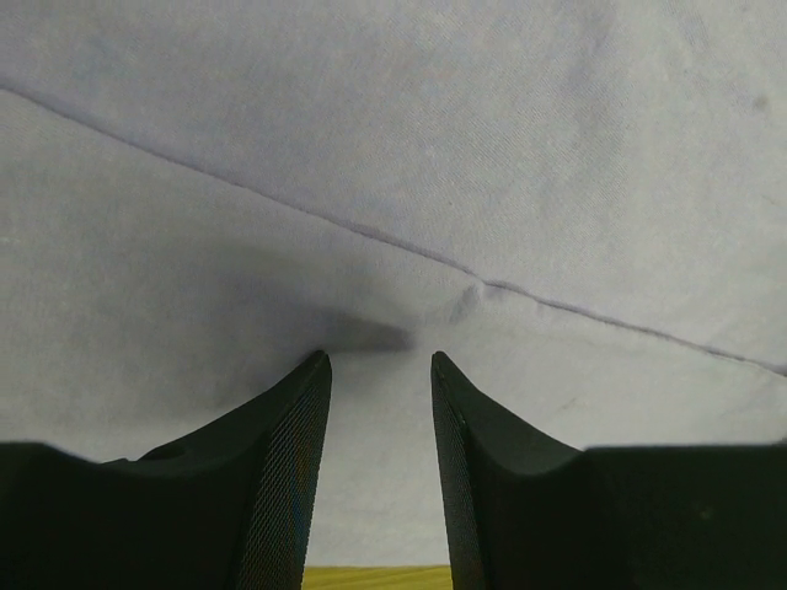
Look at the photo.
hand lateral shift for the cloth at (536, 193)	0.051 m to the right
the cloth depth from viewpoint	0.152 m
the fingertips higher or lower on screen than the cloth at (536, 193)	lower
